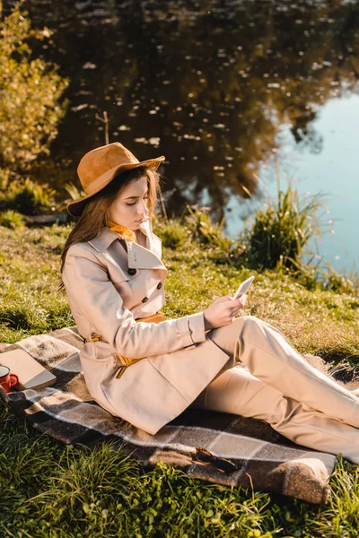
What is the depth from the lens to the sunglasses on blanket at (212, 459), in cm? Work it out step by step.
Edges: (195, 452), (238, 469)
Physical size across the view: about 20.1 cm
Size in pixels = sqrt((238 - 195)^2 + (469 - 452)^2) = 46 px
Focal length: about 620 px
Distance from the camera = focal length * physical size / size in pixels = 620 * 20.1 / 46 = 270.9 cm
